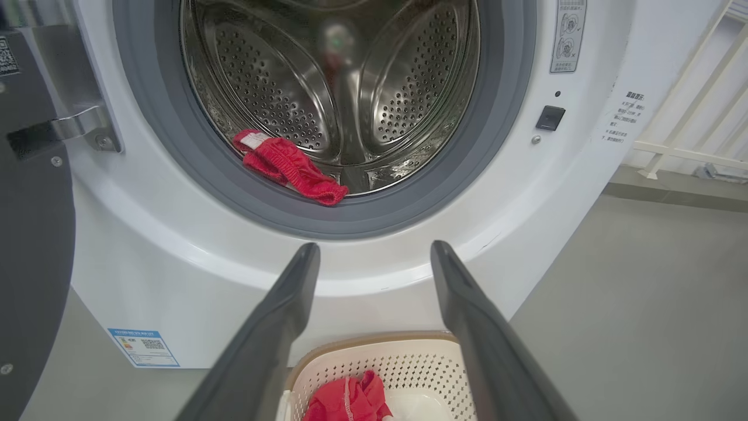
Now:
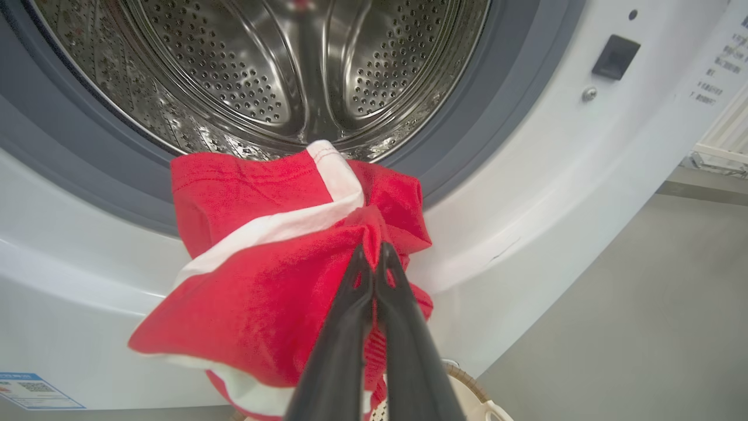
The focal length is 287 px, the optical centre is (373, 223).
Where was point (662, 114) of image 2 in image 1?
[585, 150]
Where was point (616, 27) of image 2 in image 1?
[548, 101]
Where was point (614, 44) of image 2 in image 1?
[547, 110]
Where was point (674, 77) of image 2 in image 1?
[588, 129]
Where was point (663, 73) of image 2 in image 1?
[581, 127]
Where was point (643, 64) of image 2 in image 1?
[568, 121]
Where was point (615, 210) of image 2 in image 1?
[567, 212]
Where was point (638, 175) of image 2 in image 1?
[577, 188]
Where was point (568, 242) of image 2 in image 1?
[536, 235]
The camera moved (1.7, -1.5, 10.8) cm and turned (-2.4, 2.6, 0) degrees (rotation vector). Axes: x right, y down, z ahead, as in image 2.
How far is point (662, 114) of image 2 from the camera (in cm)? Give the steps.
Same point in image 1: (585, 150)
Lens distortion: too large to triangulate
Estimated depth ≈ 15.9 cm
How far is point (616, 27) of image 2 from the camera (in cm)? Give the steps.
Same point in image 1: (548, 101)
Lens distortion: too large to triangulate
Estimated depth ≈ 13.9 cm
